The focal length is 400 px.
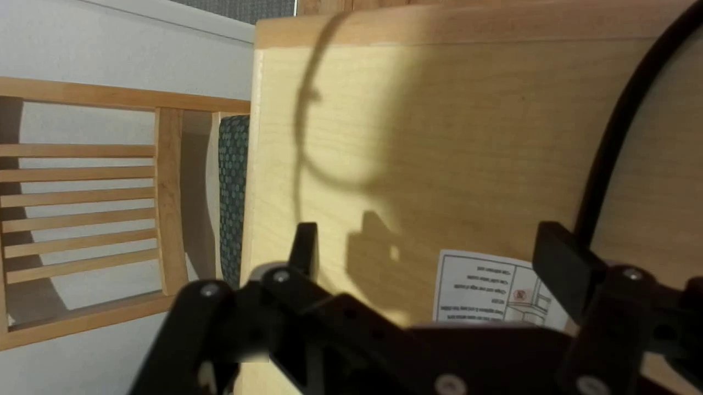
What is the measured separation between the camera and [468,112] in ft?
0.664

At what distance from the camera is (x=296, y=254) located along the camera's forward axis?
0.428 ft

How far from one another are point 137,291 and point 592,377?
977mm

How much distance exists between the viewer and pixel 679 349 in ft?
0.373

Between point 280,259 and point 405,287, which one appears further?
point 280,259

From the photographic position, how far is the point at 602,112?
167 mm

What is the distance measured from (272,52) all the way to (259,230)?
133mm

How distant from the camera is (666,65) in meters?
0.153

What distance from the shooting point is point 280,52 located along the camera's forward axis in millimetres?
282

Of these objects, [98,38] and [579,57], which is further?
[98,38]

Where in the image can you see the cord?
(609, 145)

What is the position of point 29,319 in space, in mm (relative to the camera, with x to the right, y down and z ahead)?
(-602, 224, 748)

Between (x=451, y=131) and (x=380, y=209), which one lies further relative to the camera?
(x=380, y=209)

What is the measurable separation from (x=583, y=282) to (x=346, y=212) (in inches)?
5.96

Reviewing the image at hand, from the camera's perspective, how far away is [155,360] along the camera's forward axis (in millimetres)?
83

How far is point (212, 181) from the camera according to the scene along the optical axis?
93.1 centimetres

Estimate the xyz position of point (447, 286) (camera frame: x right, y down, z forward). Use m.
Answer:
(0.050, 0.047, 0.216)

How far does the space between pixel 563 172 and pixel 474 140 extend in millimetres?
44

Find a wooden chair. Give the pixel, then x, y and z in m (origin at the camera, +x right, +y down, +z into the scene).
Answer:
(171,198), at (-0.395, 0.000, 0.869)
